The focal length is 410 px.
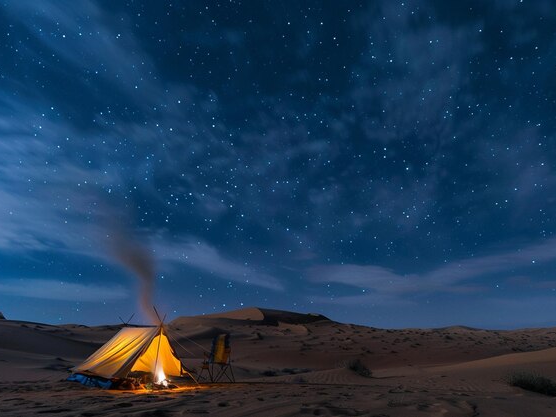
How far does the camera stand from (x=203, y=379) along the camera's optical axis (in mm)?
15131

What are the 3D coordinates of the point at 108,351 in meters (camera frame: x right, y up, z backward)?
(-5.41, -4.59, -12.84)

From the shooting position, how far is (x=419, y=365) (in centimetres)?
2235

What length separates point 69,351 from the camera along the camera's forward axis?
81.1 feet

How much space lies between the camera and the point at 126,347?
41.8 ft

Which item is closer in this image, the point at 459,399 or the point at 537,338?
the point at 459,399

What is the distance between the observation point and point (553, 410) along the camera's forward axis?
7814mm

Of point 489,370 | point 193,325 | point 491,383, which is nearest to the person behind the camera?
point 491,383

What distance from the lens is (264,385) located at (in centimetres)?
1246

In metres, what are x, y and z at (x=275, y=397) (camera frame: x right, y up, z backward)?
(-0.06, -4.15, -8.88)

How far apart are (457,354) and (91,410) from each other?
2599 centimetres

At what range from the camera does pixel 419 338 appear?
115 ft

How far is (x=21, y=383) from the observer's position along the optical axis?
12640mm

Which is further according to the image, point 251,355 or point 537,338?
point 537,338

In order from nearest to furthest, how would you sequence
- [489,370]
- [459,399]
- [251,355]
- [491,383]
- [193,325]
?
[459,399] → [491,383] → [489,370] → [251,355] → [193,325]

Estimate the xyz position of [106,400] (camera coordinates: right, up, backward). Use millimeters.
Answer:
(-3669, -4125, -8612)

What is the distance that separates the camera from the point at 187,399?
876cm

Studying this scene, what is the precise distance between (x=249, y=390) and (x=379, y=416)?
482 centimetres

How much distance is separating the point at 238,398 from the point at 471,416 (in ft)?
15.0

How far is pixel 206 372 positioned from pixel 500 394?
1235 centimetres

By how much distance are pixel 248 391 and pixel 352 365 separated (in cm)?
731

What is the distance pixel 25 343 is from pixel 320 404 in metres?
23.0
